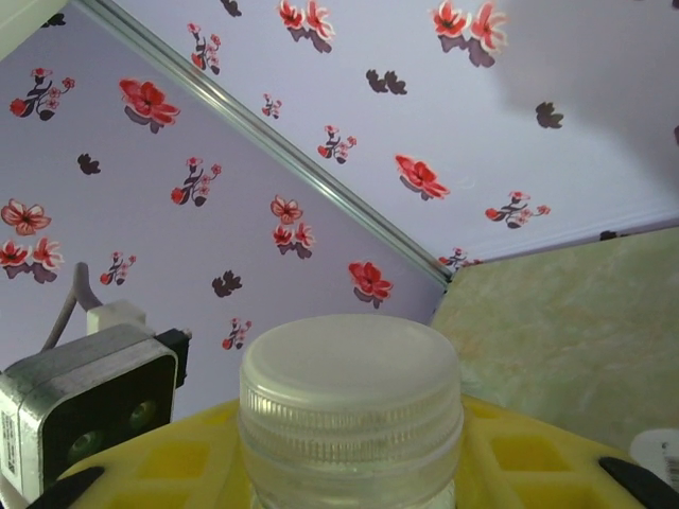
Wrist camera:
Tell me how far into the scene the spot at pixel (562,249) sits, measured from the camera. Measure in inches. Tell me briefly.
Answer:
Looks like 26.9 inches.
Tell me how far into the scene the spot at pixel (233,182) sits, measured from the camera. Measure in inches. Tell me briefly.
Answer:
Looks like 33.1 inches.
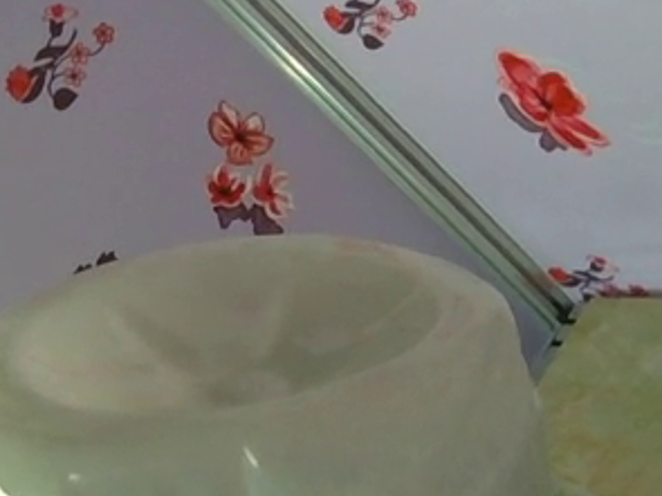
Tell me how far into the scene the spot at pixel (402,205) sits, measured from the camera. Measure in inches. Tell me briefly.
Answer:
Looks like 37.1 inches.
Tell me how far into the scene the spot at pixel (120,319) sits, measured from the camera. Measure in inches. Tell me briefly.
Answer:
Looks like 3.2 inches.
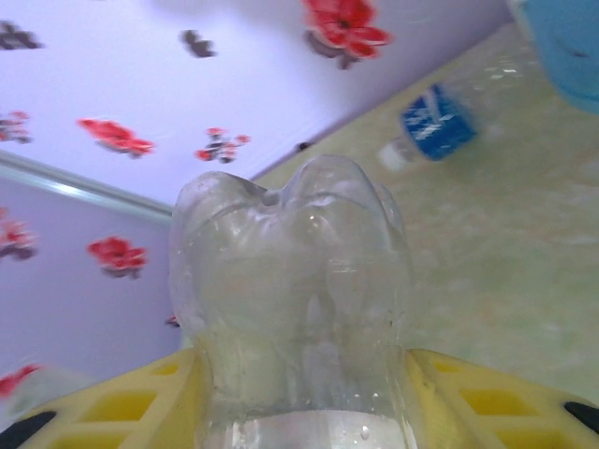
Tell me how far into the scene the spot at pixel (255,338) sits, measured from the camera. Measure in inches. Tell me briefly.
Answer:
Looks like 3.1 inches.
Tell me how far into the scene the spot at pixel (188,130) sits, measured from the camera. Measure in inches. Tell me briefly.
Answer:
Looks like 23.2 inches.
